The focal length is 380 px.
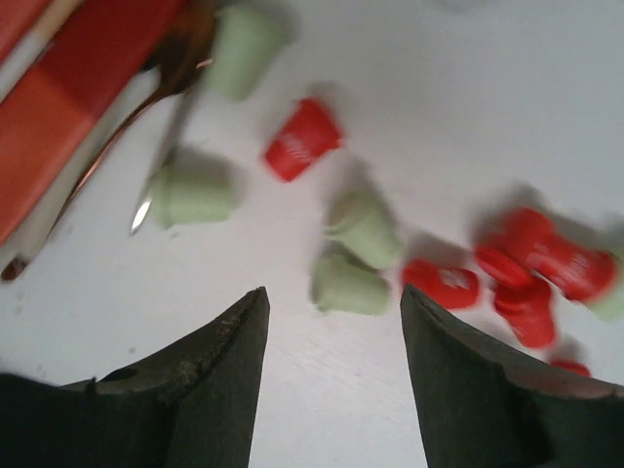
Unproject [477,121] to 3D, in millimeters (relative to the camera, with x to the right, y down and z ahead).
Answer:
(101, -70, 232)

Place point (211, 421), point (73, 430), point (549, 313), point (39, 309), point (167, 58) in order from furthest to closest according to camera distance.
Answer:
point (39, 309)
point (549, 313)
point (167, 58)
point (211, 421)
point (73, 430)

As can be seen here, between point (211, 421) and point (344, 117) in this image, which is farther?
point (344, 117)

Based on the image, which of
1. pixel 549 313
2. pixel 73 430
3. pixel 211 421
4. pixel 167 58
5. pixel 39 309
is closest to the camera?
pixel 73 430

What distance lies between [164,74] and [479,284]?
22.3 centimetres

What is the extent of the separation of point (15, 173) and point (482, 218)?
27.7 centimetres

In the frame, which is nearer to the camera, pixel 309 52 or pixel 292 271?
pixel 309 52

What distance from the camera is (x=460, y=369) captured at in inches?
3.42

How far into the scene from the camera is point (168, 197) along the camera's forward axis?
206 millimetres

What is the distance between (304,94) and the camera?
0.226m

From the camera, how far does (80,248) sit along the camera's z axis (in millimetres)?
244

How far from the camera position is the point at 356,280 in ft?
0.736

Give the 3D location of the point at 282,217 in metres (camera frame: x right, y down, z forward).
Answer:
(-0.019, -0.011, 0.243)

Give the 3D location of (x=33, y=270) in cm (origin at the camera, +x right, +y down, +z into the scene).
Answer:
(-18.2, 2.3, 24.7)

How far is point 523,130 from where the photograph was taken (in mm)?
234

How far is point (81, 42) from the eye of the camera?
0.636ft

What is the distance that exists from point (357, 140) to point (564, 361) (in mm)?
214

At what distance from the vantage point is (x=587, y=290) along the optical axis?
22.6 cm

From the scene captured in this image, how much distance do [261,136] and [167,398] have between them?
189mm

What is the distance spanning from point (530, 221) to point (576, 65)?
0.098m

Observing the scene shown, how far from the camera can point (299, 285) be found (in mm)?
253

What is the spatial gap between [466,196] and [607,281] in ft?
0.311

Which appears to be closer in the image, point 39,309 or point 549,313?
point 549,313
